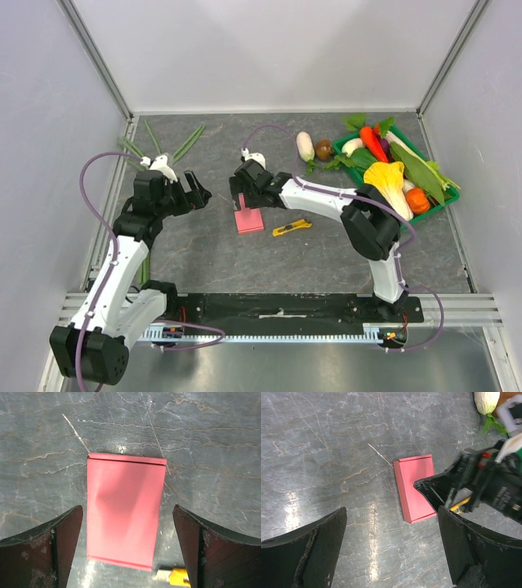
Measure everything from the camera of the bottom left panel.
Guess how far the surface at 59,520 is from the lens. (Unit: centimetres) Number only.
10.7

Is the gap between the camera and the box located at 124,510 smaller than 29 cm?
yep

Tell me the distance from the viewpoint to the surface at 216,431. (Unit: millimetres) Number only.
160

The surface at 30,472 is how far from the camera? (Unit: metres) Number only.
0.215

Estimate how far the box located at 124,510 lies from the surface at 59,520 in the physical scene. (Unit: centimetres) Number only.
7.7

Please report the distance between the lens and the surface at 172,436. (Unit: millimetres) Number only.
169

